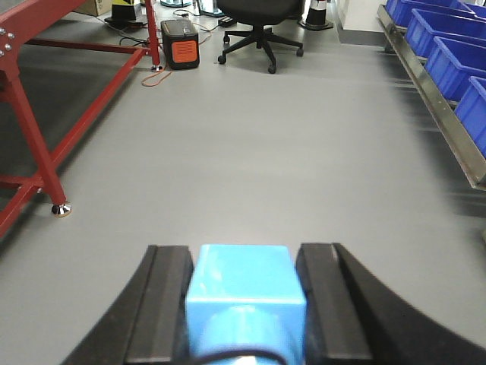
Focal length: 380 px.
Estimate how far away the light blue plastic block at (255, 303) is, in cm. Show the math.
Actual span ≈ 3.0 cm
Opposite edges: (186, 301), (305, 306)
Apparent span = sqrt((305 - 186)^2 + (306 - 301)^2) = 119 px
Distance = focal length * actual span / apparent span = 380 * 3.0 / 119 = 9.6 cm
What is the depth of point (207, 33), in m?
3.125
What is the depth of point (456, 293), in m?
1.366
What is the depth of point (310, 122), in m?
2.165
